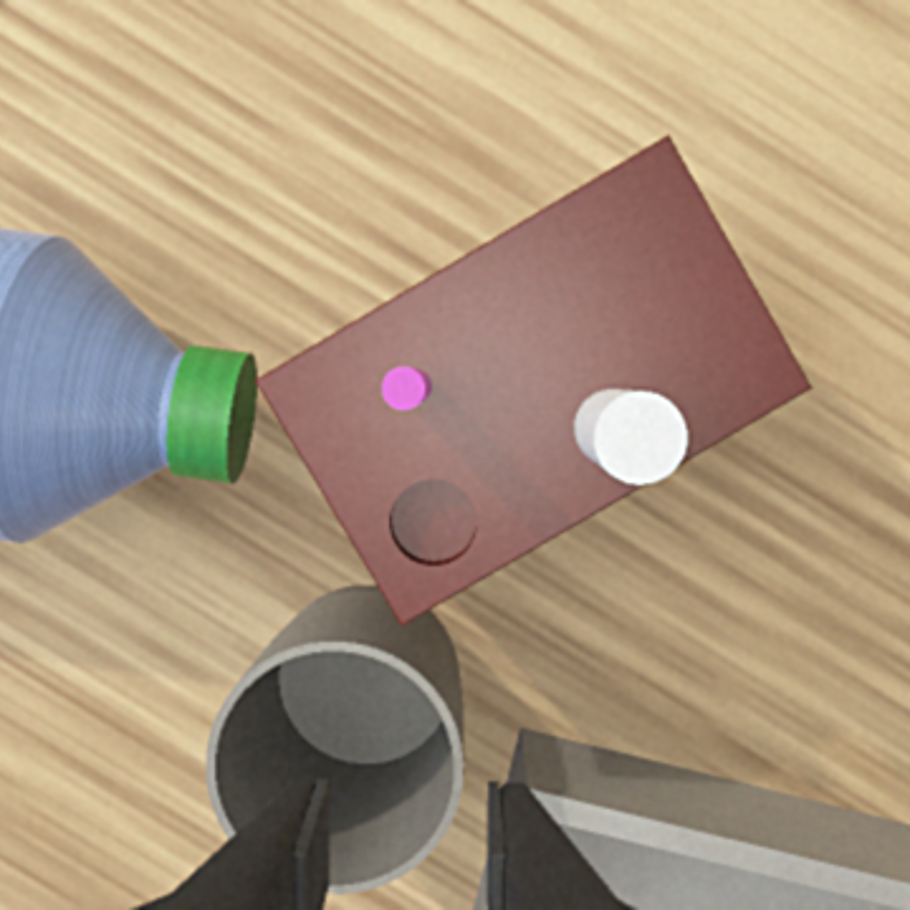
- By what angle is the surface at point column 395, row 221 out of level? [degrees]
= 0
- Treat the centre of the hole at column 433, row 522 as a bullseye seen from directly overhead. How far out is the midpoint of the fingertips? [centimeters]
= 3
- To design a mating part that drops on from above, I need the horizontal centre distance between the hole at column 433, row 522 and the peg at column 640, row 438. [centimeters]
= 4
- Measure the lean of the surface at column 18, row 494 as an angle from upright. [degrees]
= 36
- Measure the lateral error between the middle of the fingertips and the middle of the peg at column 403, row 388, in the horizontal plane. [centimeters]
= 6
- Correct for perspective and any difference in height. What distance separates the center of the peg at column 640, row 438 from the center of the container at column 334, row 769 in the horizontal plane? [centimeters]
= 9
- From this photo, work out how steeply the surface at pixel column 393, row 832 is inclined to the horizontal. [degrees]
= 90
